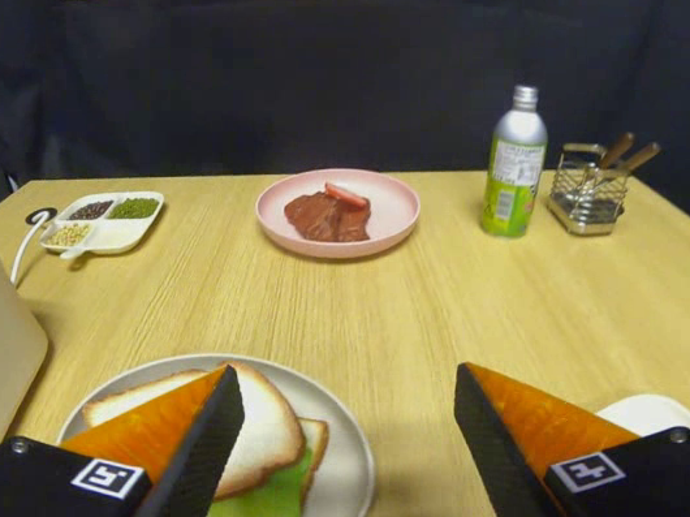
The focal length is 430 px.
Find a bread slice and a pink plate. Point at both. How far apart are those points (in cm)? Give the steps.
Bread slice: pixel (317, 433), depth ~ 23.8 cm
Pink plate: pixel (392, 198), depth ~ 59.4 cm
Offset in the image plane ~ 19.4 cm
Depth offset = 59.4 - 23.8 = 35.6 cm
Distance = sqrt(offset in the image plane**2 + depth offset**2) = sqrt(19.4**2 + 35.6**2) = 40.5 cm
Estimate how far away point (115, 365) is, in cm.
30.9
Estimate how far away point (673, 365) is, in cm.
27.9
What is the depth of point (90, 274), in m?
0.430
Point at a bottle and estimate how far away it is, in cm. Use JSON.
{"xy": [520, 133], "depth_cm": 44.6}
